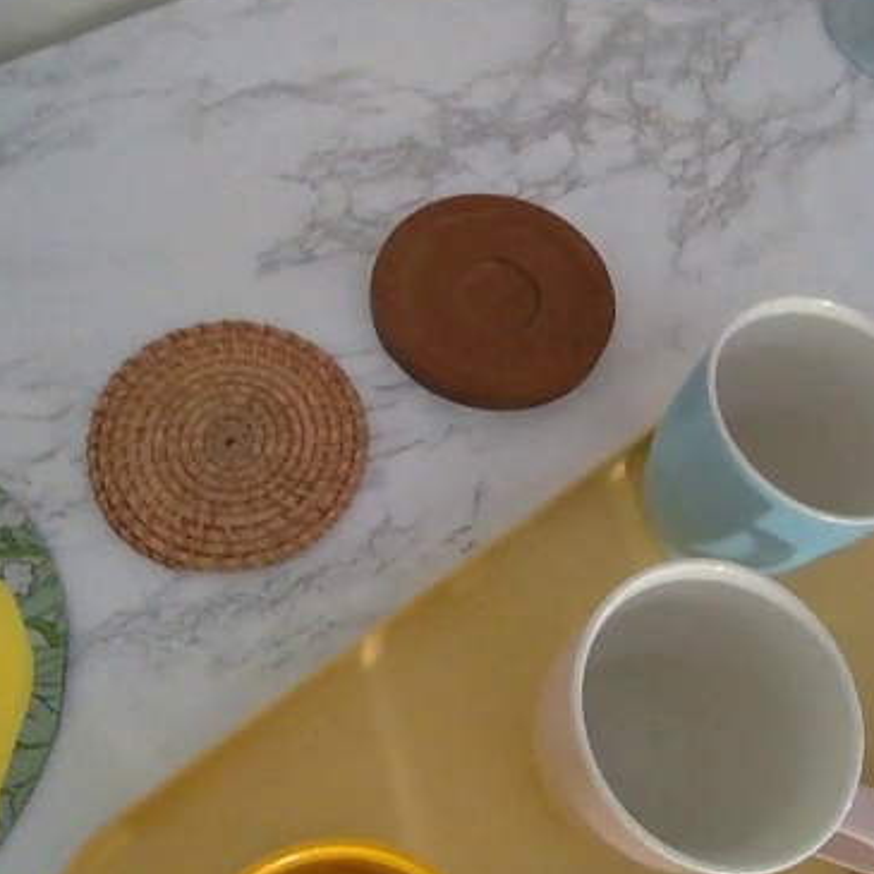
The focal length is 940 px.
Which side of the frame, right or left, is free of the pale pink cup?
left
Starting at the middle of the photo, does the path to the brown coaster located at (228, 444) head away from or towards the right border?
away from
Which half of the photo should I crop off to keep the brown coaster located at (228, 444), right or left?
right
